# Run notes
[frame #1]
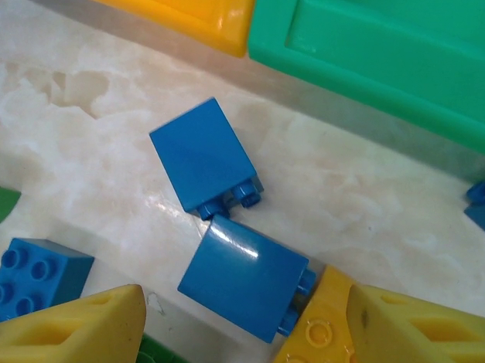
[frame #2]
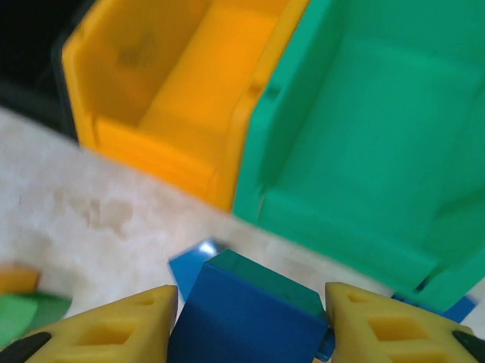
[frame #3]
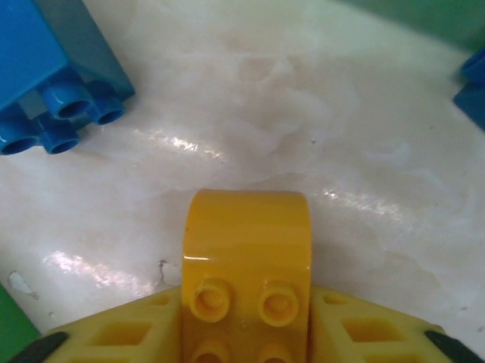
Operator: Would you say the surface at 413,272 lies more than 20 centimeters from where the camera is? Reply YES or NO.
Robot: NO
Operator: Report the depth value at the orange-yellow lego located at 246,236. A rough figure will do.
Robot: 7 centimeters
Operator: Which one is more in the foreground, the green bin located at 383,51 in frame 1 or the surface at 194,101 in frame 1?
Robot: the green bin located at 383,51 in frame 1
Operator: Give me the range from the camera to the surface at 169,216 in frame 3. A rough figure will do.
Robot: 9 centimeters
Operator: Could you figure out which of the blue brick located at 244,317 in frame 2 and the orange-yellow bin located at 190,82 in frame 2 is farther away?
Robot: the orange-yellow bin
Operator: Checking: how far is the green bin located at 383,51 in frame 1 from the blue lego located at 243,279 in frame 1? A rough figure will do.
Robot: 9 centimeters
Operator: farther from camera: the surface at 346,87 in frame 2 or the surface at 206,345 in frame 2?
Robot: the surface at 346,87 in frame 2
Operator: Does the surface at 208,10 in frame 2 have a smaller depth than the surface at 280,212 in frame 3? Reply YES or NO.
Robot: NO
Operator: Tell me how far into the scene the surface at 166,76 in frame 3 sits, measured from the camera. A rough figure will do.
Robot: 9 centimeters
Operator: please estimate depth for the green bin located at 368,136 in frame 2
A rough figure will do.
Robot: 21 centimeters
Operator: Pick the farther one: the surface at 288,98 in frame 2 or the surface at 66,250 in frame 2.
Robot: the surface at 66,250 in frame 2
